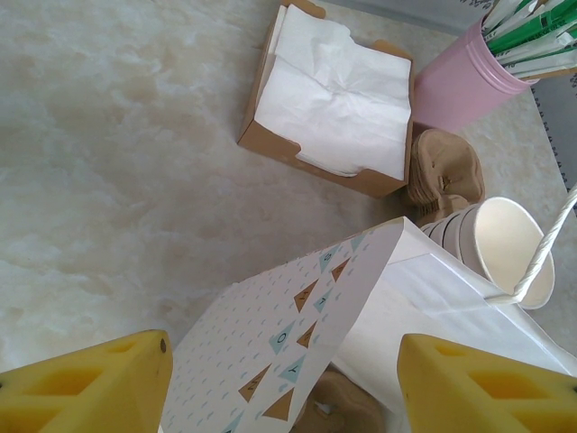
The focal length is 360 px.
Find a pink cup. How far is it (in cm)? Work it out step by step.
Location: (463, 83)
Edges: (424, 124), (496, 60)
Span in the image = √((496 - 424)² + (124 - 60)²) = 96 px
True span ≈ 12.2 cm
Distance from the camera = focal length · true span / span in the image = 360 · 12.2 / 96 = 45.8 cm
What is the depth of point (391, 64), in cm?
49.5
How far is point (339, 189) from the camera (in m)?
0.46
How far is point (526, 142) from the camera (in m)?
0.66
